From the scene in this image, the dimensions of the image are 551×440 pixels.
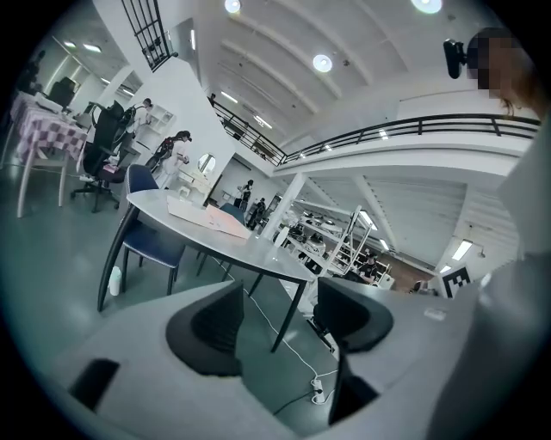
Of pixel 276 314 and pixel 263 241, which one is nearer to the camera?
pixel 263 241

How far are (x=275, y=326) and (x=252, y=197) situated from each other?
220.41 inches

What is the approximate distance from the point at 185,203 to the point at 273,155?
561.9cm

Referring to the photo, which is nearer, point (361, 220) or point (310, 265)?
point (361, 220)

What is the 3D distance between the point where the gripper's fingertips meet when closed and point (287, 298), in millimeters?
2011

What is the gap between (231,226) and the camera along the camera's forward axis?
776mm

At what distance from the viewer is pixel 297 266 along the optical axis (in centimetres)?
95.5

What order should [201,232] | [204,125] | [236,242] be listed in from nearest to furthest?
[201,232] → [236,242] → [204,125]

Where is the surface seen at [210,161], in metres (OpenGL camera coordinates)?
(-1.939, 1.592, -3.294)

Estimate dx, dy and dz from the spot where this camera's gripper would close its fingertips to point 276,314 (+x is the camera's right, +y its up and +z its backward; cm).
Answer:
(-2.9, -107.6, -120.2)

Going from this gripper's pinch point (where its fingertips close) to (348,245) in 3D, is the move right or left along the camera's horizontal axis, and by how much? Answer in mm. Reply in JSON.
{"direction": "right", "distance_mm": 1024}

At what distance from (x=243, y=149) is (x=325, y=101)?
4.100 meters

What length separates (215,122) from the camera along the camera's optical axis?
307.2 centimetres

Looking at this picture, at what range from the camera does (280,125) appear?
7253mm

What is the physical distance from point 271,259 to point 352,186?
321.9 centimetres

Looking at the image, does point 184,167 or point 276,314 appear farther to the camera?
point 184,167

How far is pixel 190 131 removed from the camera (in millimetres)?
2837

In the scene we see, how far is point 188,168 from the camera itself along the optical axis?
119.97 inches

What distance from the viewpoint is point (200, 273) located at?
1250 millimetres

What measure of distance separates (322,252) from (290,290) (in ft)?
2.965

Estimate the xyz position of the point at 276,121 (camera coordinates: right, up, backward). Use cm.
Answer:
(-11.4, 601.1, -702.8)

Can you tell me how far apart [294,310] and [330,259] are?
105.0 centimetres

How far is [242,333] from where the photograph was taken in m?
0.841

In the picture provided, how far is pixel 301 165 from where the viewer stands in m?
3.632

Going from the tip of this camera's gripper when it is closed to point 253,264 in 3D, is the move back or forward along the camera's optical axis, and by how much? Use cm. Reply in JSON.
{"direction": "forward", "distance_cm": 47.5}

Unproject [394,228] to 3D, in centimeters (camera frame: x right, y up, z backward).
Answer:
(379.3, -34.6, -341.4)

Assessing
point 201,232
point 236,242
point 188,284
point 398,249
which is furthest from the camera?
point 398,249
